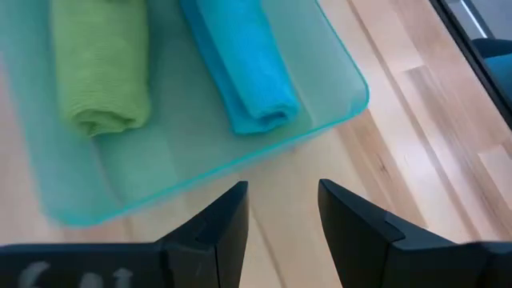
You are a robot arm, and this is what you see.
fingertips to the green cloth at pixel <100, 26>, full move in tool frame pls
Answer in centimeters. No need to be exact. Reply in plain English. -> Measured from the fingertips in the gripper frame, the green cloth lies 11 centimetres left, 7 centimetres up and 8 centimetres forward.
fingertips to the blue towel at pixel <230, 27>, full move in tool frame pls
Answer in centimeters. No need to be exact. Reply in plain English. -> Measured from the fingertips in the gripper frame, the blue towel at pixel <230, 27> lies 3 centimetres left, 7 centimetres up and 10 centimetres forward.
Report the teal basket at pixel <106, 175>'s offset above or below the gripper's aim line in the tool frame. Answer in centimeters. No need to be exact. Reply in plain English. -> The TCP, moving up or down in gripper coordinates to center on the teal basket at pixel <106, 175>, needs to go 3 centimetres down.
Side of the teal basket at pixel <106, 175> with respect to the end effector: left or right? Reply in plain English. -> For alignment with the teal basket, the direction of travel is left.
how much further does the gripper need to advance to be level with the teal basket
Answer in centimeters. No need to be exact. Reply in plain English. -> Along the gripper's pointing direction, the teal basket lies ahead of the fingertips by 7 centimetres.
